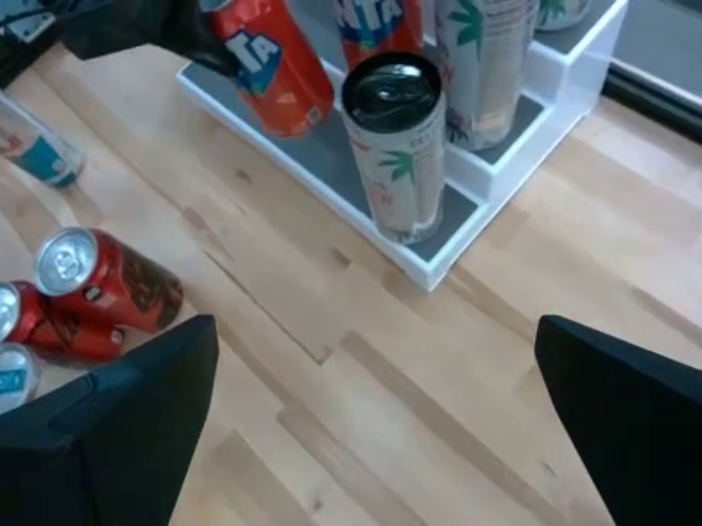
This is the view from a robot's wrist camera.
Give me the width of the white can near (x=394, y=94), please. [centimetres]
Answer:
5 cm
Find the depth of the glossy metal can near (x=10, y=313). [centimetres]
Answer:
34 cm
